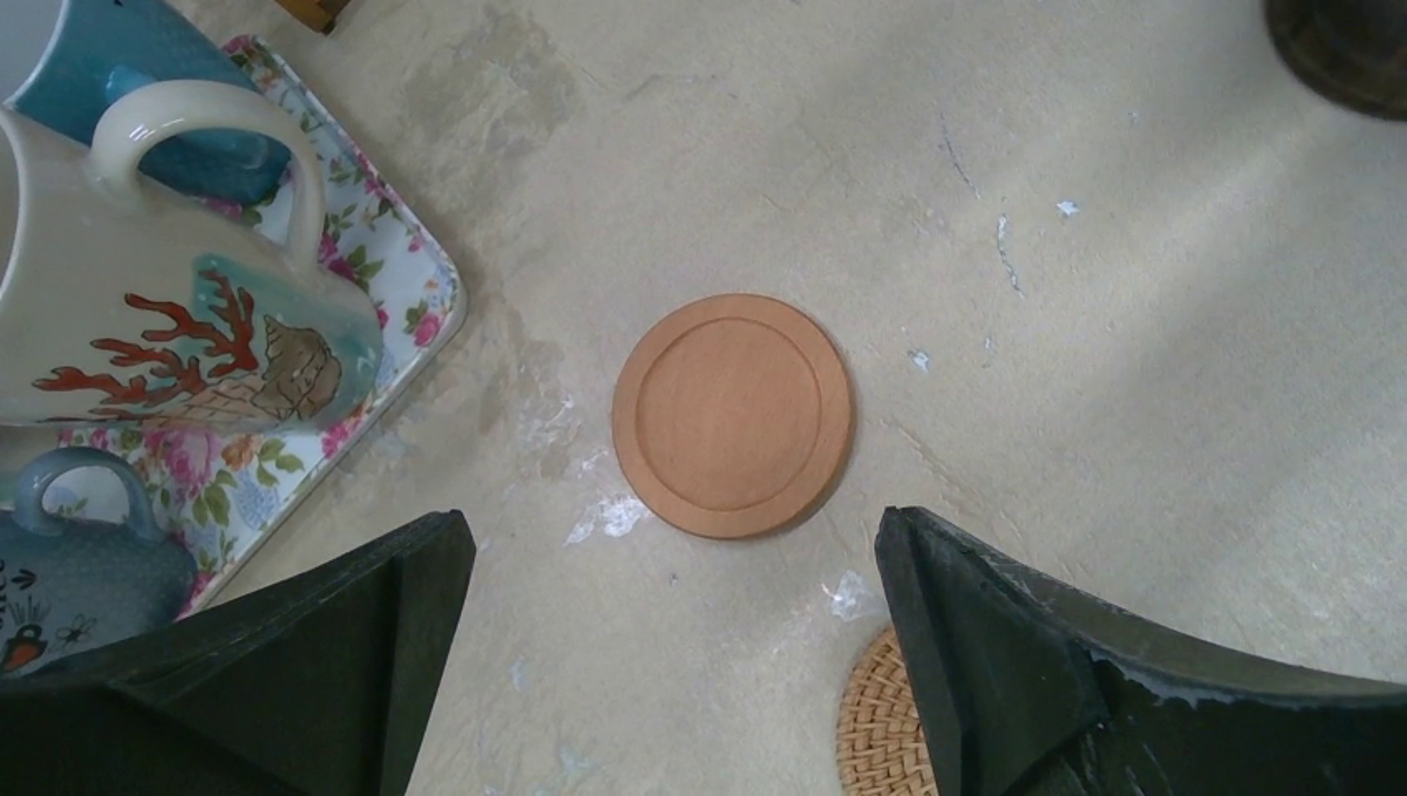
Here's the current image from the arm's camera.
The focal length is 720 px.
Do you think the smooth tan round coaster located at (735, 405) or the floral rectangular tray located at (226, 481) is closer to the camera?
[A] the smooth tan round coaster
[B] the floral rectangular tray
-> [A]
